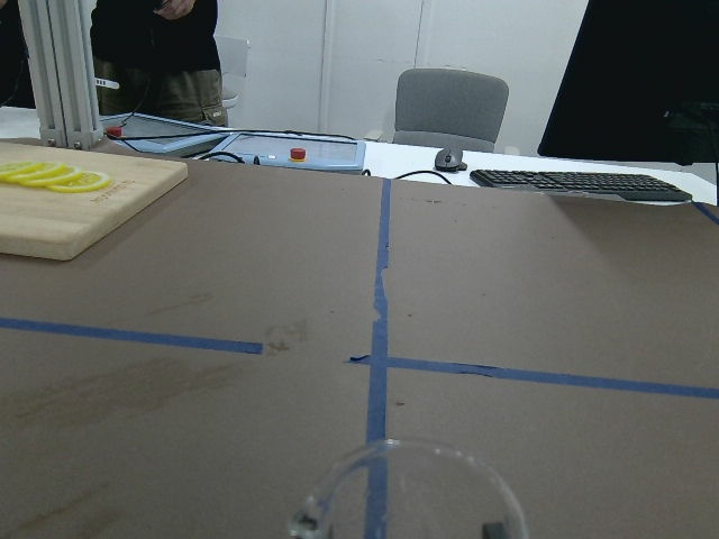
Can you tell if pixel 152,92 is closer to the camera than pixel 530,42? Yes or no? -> Yes
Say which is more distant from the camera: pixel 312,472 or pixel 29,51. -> It would be pixel 29,51.
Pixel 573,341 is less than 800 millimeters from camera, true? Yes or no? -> Yes
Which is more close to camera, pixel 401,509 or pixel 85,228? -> Pixel 401,509.
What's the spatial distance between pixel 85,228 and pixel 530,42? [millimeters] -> About 2397 millimeters apart.
